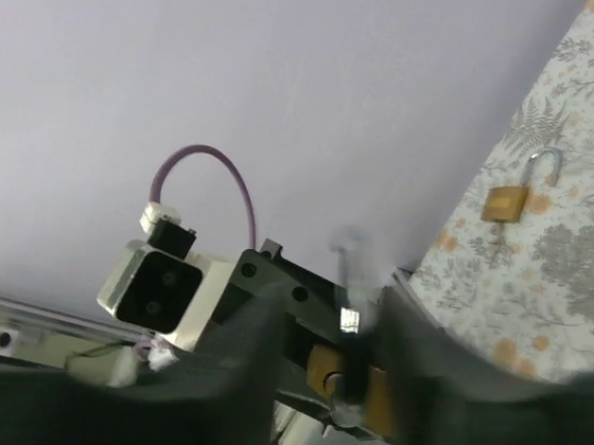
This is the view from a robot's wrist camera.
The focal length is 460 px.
| front-most of point (181, 48), point (551, 301) | point (551, 301) |
| camera depth of point (15, 330) | 0.76 m |
| depth order point (566, 184) vs point (102, 212) - farther | point (102, 212) |
